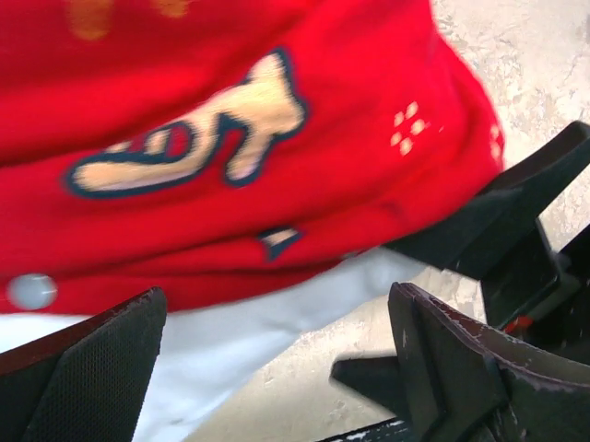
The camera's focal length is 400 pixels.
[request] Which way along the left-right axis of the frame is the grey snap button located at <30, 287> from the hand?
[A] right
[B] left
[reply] B
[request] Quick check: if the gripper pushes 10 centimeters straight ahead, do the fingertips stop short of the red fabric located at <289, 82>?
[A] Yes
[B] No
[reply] B
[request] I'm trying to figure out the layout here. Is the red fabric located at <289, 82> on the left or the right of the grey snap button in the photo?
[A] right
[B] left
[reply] A
